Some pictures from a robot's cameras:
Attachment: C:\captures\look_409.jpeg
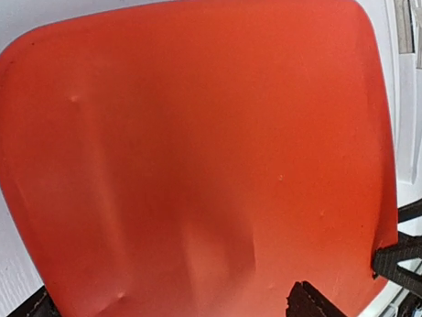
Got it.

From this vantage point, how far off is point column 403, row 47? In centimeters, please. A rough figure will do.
It's about 30 cm away.
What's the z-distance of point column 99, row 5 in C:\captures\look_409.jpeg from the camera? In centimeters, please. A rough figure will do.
Looks like 13 cm.
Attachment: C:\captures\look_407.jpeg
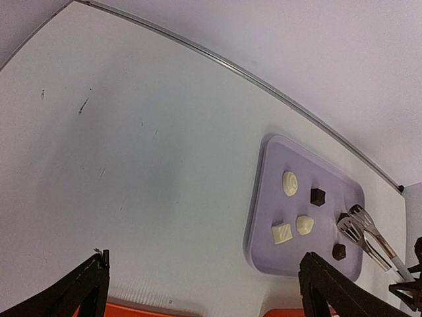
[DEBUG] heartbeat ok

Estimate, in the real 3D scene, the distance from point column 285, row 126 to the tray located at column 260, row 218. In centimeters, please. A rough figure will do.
Roughly 18 cm.
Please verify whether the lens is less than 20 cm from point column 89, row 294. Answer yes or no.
Yes
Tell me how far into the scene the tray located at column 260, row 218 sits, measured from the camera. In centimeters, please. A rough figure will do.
About 30 cm from the camera.
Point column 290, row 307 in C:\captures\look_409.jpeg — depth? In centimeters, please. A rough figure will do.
About 10 cm from the camera.
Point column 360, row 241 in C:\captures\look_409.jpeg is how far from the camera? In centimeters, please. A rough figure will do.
I'd say 15 cm.
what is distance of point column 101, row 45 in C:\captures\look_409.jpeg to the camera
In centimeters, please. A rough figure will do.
8 cm from the camera.
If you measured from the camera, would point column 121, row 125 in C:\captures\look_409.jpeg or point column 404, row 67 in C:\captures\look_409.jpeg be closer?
That's point column 121, row 125 in C:\captures\look_409.jpeg.
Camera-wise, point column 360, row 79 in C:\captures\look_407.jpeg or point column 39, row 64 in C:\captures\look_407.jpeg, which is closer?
Going with point column 39, row 64 in C:\captures\look_407.jpeg.
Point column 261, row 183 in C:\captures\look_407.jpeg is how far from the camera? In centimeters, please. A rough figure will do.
Depth: 31 cm.
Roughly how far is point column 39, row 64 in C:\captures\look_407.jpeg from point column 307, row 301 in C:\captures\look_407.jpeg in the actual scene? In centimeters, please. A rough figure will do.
They're about 38 cm apart.
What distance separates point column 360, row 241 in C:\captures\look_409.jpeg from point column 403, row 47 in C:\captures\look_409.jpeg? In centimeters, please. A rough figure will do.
Somewhere around 26 cm.
